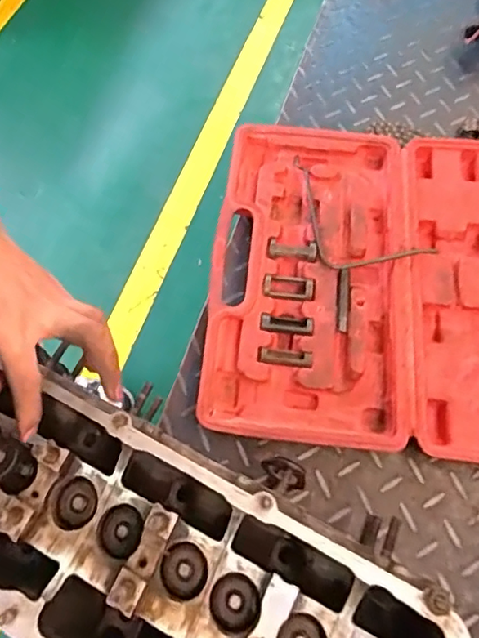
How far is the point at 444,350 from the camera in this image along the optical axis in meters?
0.54

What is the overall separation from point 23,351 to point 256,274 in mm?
264

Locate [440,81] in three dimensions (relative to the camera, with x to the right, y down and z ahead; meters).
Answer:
(0.267, -0.319, 0.655)

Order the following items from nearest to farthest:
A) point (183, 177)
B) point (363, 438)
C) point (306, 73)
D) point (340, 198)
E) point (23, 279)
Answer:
point (23, 279) < point (363, 438) < point (340, 198) < point (306, 73) < point (183, 177)

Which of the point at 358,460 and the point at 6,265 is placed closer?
the point at 6,265

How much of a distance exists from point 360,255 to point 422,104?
0.25 metres

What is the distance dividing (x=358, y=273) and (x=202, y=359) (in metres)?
0.19

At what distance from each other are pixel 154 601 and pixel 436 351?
32.6cm

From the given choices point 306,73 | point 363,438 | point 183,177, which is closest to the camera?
point 363,438

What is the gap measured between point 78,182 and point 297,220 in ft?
3.50

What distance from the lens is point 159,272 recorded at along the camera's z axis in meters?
1.33

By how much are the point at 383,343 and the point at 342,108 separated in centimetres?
31.2

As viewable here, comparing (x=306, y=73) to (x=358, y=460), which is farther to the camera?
(x=306, y=73)

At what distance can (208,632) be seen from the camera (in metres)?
0.40

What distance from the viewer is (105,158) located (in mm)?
1530

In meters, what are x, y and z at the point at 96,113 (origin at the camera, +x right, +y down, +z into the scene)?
(-0.468, -0.684, 1.625)

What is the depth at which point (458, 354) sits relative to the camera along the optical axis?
53.1 centimetres

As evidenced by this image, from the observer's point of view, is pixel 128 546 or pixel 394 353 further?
pixel 394 353

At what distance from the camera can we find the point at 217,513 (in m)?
0.42

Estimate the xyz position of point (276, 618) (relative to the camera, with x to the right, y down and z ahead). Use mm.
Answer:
(23, 182, 389)

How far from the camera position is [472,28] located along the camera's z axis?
2.066ft

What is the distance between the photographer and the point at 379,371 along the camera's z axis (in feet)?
1.77

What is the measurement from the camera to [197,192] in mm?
1390
